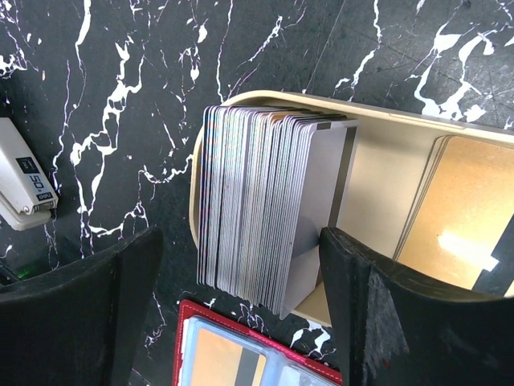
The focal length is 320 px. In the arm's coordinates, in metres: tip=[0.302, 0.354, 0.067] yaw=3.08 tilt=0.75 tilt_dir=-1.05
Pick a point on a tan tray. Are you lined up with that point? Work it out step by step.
Tan tray: pixel (397, 140)
Spot straight below the gripper: (240, 231)
Offset right in the image ≈ 0.061 m
Offset up in the image ≈ 0.043 m
Image right, in the arm's axes = (cos(yaw), sin(yaw)) = (cos(3.08), sin(3.08)) = (-0.998, 0.062)
Image up, in the arm's axes = (-sin(yaw), cos(yaw)) = (-0.062, -0.998)
Move = offset right * image right + offset up * image up = 0.061 * (-0.998, 0.062) + 0.043 * (-0.062, -0.998) = (-0.064, -0.039) m
Goal = tip + move = (0.302, 0.354) + (-0.064, -0.039) = (0.238, 0.315) m
Length of the move = sqrt((-0.064)^2 + (-0.039)^2) = 0.075 m
Lined up (within 0.02 m)? 0.075 >= 0.02, so no
